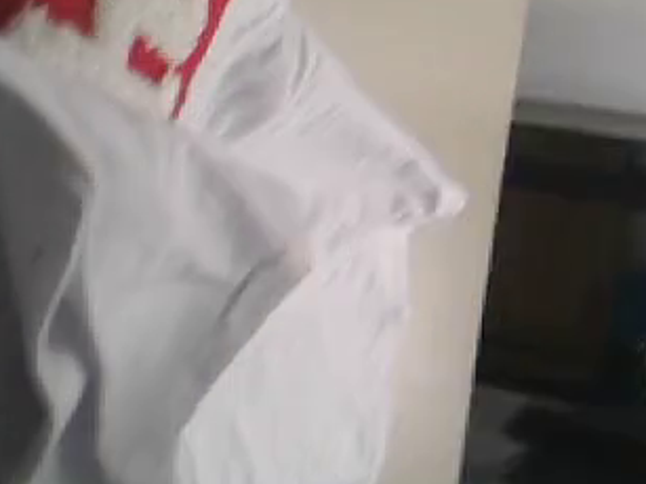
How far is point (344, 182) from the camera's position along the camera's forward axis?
477 mm

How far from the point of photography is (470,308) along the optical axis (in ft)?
3.247

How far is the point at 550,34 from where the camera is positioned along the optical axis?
1138mm

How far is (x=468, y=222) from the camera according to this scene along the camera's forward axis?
0.901m

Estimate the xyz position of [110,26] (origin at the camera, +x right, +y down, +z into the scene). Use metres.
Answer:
(-0.057, -0.058, 0.275)

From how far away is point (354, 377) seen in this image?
22.82 inches

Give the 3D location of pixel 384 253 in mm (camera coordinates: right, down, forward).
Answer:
(35, 6, 589)

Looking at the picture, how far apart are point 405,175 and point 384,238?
3.8cm

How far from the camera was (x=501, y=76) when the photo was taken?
934mm

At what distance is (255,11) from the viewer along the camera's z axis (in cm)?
36.2

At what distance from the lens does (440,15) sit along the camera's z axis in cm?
67.4

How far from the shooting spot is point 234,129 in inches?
14.06

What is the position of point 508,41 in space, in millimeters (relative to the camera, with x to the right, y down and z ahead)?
(172, -185, 942)
